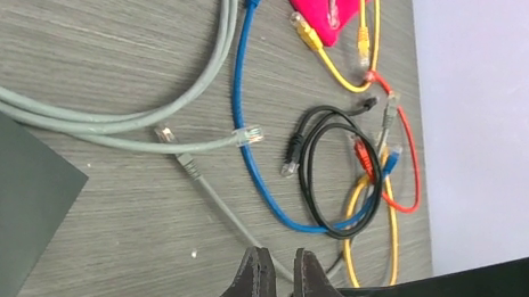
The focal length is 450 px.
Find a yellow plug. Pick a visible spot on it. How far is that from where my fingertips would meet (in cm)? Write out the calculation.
Where the fingertips would meet: pixel (282, 262), depth ≈ 14.9 cm
Yellow plug: pixel (308, 34), depth ≈ 44.0 cm
Forward = object depth - fingertip depth = 44.0 - 14.9 = 29.1 cm
Right of the fingertips ≈ 1.8 cm
Down from the fingertips ≈ -18.9 cm
Total distance = sqrt(forward^2 + right^2 + down^2) = sqrt(29.1^2 + 1.8^2 + (-18.9)^2) = 34.7 cm
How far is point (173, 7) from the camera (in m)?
0.317
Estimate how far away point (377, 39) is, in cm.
59.0
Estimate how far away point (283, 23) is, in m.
0.427
